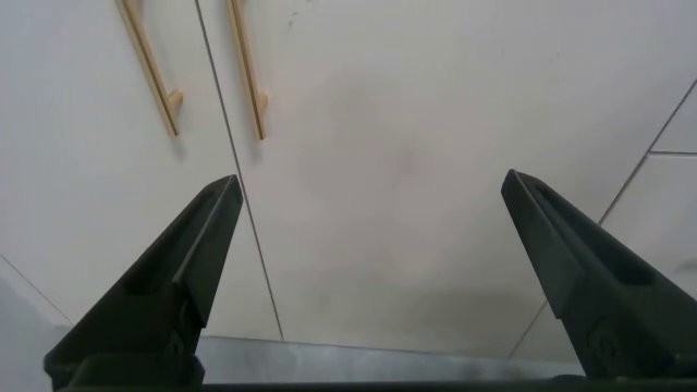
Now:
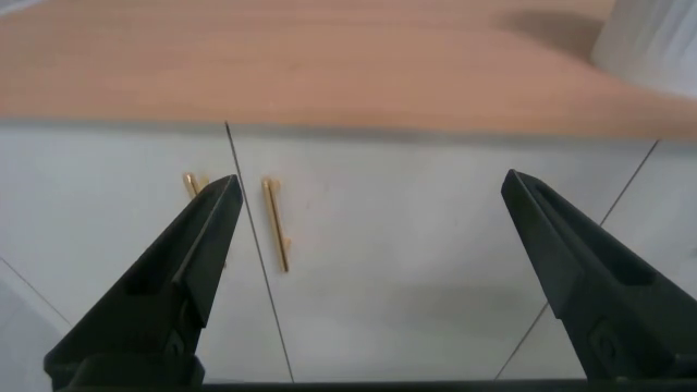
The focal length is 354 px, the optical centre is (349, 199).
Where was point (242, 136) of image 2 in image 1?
out of view
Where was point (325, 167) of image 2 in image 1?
out of view
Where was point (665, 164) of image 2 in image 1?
out of view
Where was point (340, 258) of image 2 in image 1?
[336, 127]
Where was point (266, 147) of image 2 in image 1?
out of view
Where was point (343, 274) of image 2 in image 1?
[341, 160]
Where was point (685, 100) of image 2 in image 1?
out of view
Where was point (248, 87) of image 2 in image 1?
out of view
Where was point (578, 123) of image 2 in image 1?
out of view
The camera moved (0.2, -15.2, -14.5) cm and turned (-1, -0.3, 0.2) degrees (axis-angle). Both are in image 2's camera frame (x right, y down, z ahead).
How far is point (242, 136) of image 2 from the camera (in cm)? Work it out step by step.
In image 1: out of view, so can't triangulate
Depth by eye ≈ 33.7 cm
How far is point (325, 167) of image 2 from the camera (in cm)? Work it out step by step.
In image 1: out of view, so can't triangulate
Depth by eye ≈ 36.0 cm
